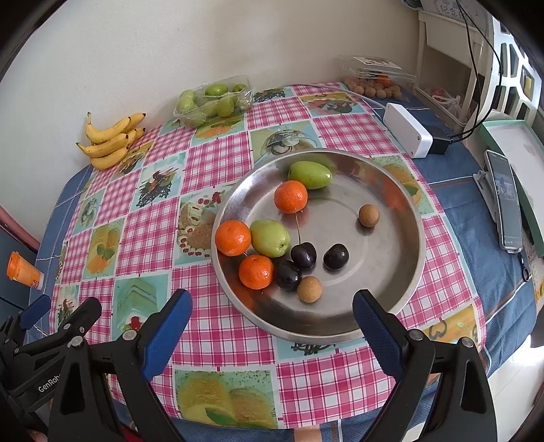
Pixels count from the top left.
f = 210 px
(1) Quick one: how much further out is the spot at pixel <266, 154> than the spot at pixel <371, 240>? Reply in plain English.
Solution: Along the optical axis, the spot at pixel <266, 154> lies beyond the spot at pixel <371, 240> by 10.1cm.
(2) The spot at pixel <165, 179> — depth? Reply in plain English.
Solution: The distance between the camera and the spot at pixel <165, 179> comes out to 34.8cm.
(3) Tell me the distance from the viewpoint to the spot at pixel <287, 311>. Reply in plain English.
Solution: The estimated depth of the spot at pixel <287, 311> from the camera is 20.4cm.
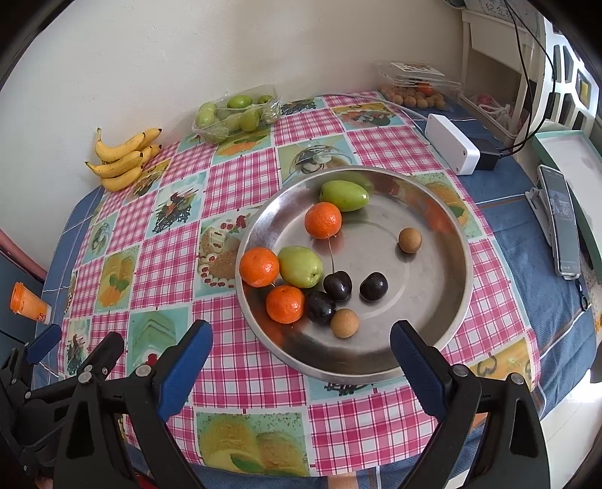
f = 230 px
(4) The spot at pixel <219, 331> — depth? Reply in plain English.
Solution: The distance between the camera and the spot at pixel <219, 331> comes out to 23.1cm.
(5) Tell me the distance from the viewpoint to the spot at pixel <109, 195>. Reply in plain English.
Solution: The estimated depth of the spot at pixel <109, 195> from the camera is 46.8cm.
